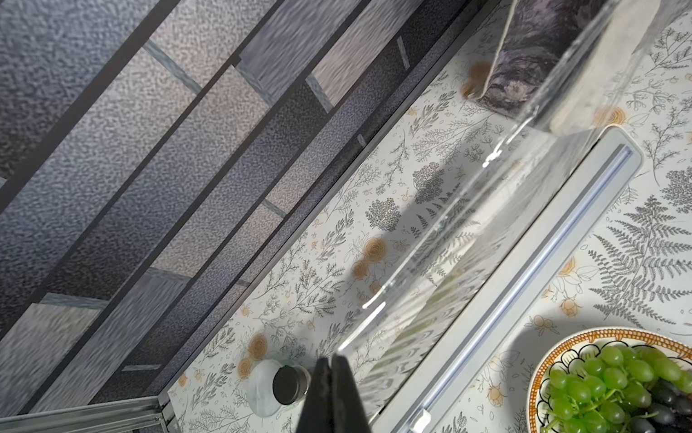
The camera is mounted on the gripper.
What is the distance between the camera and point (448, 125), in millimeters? 550 millimeters from the camera.
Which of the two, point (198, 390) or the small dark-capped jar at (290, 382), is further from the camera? Point (198, 390) is further away.
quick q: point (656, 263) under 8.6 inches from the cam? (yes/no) No.
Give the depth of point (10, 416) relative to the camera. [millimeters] I'd say 407 millimeters.
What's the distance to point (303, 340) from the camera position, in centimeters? It's roughly 52.4 centimeters from the lens.
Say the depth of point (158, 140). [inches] 13.5 inches from the camera.
